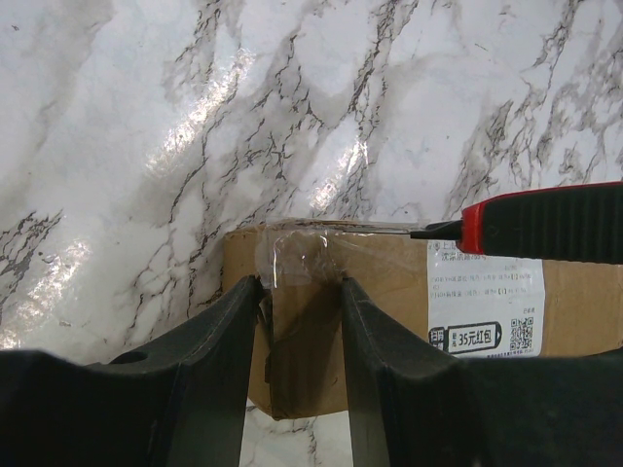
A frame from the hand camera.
> If I jog the gripper right, will it be heading toward the white label at <485, 299>?
yes
> gripper needs to line up with the red-and-black utility knife at <569, 223> — move left or right?
right
> The red-and-black utility knife at <569, 223> is the target. Does the white label at <485, 299> need to go farther from the camera or closer to it to reach it? Answer with one word.
closer
> Within the camera frame, is the white label at <485, 299> situated up or down from the red-and-black utility knife at <569, 223>?
down
